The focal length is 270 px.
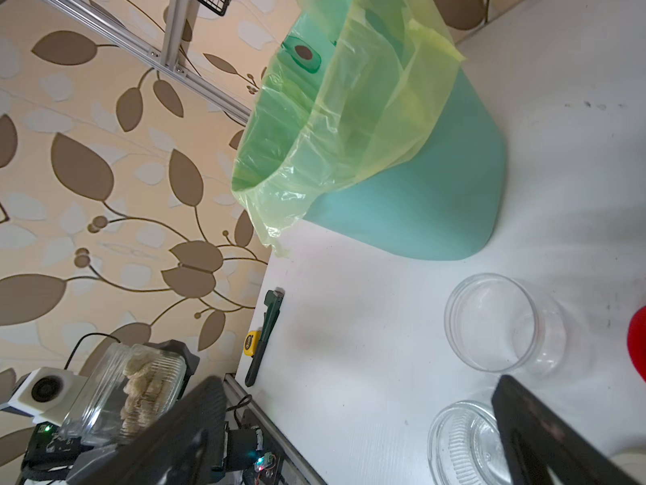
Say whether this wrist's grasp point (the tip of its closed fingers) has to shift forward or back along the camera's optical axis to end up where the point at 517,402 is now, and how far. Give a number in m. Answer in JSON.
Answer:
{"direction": "back", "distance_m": 0.024}

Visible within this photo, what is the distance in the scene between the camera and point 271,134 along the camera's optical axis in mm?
351

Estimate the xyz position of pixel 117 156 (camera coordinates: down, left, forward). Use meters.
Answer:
(-0.206, 0.518, 0.757)

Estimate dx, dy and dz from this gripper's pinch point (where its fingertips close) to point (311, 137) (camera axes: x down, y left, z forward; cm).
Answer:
(-10.9, 1.8, 7.2)

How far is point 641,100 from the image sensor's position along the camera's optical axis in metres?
0.222

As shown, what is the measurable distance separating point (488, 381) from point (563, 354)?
7.5 cm

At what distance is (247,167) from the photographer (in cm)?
33.5

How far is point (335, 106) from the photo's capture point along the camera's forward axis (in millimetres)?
166

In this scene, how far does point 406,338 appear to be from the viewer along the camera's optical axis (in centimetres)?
36.9

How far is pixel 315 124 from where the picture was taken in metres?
0.166

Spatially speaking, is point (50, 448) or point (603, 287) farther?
point (50, 448)

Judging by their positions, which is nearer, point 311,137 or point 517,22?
point 311,137

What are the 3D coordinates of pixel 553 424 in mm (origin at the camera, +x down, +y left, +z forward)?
(42, -57, 62)

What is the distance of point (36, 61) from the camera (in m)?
0.688

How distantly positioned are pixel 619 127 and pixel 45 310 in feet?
3.426

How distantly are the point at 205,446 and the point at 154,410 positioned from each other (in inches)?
8.95

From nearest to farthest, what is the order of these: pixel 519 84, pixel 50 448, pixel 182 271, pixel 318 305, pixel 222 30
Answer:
pixel 519 84 → pixel 50 448 → pixel 318 305 → pixel 222 30 → pixel 182 271

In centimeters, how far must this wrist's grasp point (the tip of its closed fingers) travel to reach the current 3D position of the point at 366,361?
34.8

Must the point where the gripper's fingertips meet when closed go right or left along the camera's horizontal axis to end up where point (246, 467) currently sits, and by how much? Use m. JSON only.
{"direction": "left", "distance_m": 0.154}

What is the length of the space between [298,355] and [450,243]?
16.02 inches

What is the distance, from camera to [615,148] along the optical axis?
23.0 cm

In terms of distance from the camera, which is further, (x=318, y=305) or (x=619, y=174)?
(x=318, y=305)

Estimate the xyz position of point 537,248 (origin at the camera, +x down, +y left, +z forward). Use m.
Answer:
(0.006, -0.229, 0.264)

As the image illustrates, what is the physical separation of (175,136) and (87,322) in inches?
19.42

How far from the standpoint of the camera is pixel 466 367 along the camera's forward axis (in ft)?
0.954

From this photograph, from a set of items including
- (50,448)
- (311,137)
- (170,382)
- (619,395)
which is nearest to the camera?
(311,137)

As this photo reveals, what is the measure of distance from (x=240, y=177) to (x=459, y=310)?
11.89 inches
